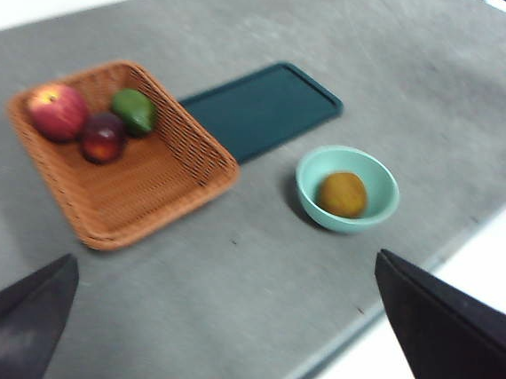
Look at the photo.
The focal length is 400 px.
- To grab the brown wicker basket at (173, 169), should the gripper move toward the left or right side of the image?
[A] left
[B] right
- [A] left
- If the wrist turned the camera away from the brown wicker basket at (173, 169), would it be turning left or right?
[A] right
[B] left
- [A] right
